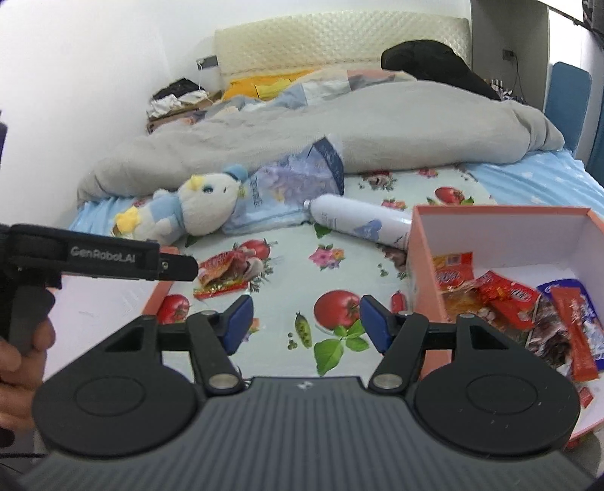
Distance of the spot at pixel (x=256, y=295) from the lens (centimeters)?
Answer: ~40.7 centimeters
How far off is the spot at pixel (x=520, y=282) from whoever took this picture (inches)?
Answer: ~13.4 inches
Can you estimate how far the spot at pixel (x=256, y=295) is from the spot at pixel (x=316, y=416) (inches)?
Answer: ~14.7 inches
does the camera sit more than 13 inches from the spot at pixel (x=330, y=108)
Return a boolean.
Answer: true
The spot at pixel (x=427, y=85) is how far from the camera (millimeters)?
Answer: ~791 millimeters
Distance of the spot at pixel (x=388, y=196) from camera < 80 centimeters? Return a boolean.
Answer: true
